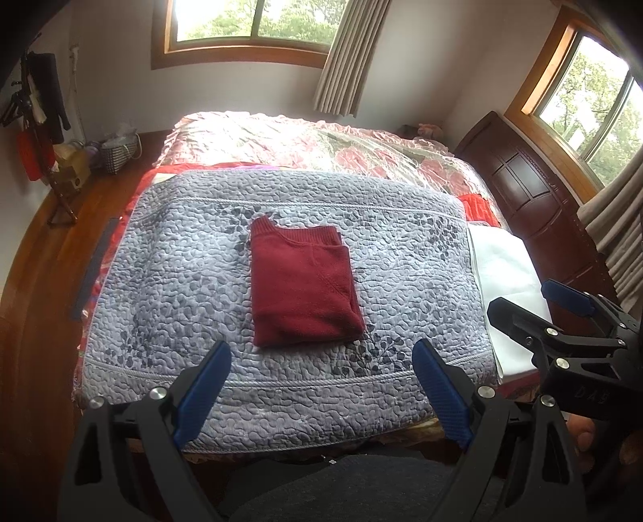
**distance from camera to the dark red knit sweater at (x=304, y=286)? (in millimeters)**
The camera is 508 millimeters from the dark red knit sweater at (x=304, y=286).

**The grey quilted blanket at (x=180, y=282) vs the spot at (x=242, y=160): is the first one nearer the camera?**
Yes.

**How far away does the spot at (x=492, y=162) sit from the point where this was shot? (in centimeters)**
About 128.9 centimeters.

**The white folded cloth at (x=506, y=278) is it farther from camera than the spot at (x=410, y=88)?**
No.

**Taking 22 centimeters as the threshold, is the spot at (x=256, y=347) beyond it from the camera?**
Yes.

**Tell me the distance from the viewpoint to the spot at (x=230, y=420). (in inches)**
Depth: 15.4 inches.

